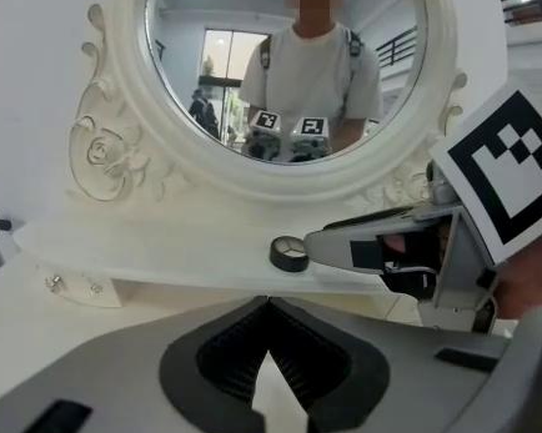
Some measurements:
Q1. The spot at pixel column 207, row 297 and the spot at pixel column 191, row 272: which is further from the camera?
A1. the spot at pixel column 207, row 297

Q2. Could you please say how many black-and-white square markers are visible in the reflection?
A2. Two such markers are visible in the reflection.

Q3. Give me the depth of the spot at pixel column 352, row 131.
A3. 25.5 cm

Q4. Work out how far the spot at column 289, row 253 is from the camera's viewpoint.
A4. 20.7 cm

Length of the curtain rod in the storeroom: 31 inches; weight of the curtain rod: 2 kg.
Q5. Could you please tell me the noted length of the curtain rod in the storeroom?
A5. 31 inches

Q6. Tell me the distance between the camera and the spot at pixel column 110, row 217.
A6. 23.9 cm

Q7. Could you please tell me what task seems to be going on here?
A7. A gripper seems to be picking up or placing a small round black object.

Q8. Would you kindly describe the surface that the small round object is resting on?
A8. It is resting on a white shelf-like tabletop with a glossy look.

